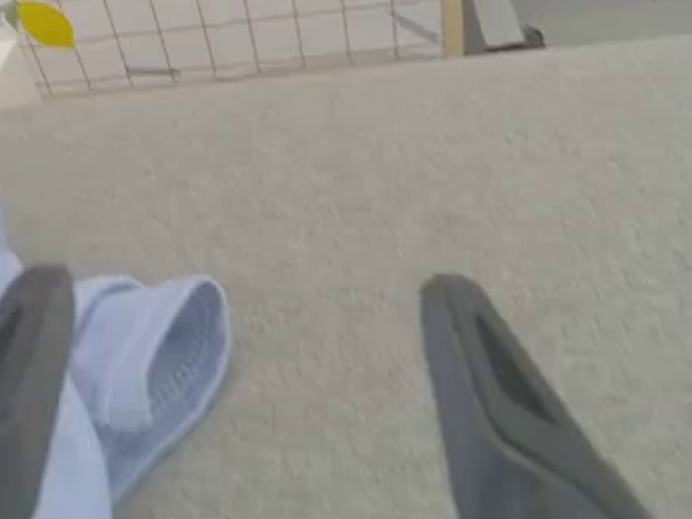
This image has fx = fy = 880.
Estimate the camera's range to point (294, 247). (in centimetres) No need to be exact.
30 centimetres
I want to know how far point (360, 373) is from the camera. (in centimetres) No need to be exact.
26 centimetres
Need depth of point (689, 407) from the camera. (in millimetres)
247 millimetres
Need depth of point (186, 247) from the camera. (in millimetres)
311 millimetres
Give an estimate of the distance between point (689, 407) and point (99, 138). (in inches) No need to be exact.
10 inches
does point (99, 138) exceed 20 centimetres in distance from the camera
yes
